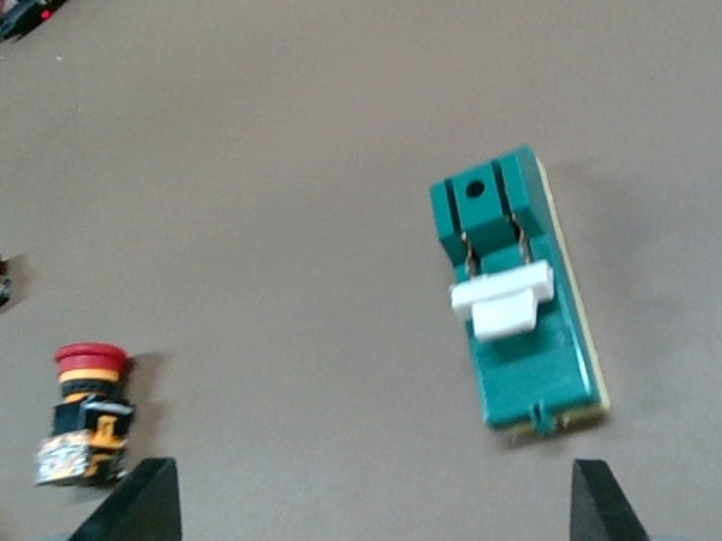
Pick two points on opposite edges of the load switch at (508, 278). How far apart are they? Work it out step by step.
Actual size ≈ 10.9 cm
Edge pixels: (476, 165), (553, 431)
Size in the image = √((553 − 476)² + (431 − 165)²) = 277 px
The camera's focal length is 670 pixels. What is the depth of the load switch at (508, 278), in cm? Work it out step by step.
Distance from the camera = focal length × actual size ÷ size in the image = 670 × 10.9 ÷ 277 = 26.4 cm
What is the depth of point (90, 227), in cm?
46.8
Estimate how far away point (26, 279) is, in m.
0.478
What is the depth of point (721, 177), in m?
0.276
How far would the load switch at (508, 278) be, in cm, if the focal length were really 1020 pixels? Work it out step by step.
Distance from the camera = focal length × actual size ÷ size in the image = 1020 × 10.9 ÷ 277 = 40.1 cm
